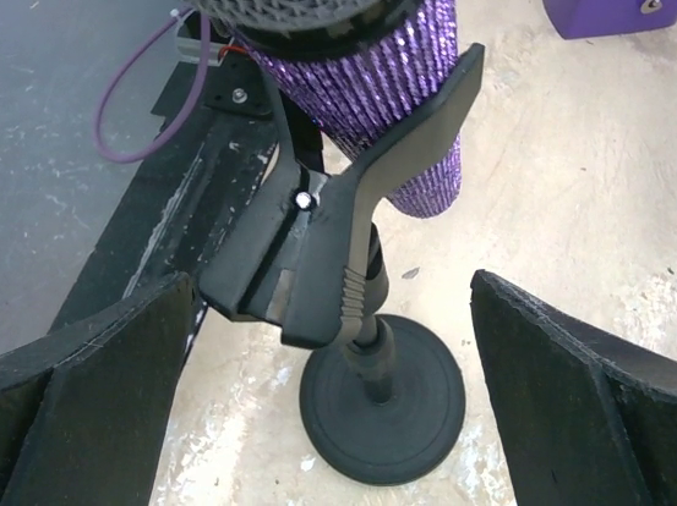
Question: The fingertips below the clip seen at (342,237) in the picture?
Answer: Yep

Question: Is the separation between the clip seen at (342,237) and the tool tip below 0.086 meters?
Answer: Yep

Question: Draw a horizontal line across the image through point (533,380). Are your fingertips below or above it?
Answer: Above

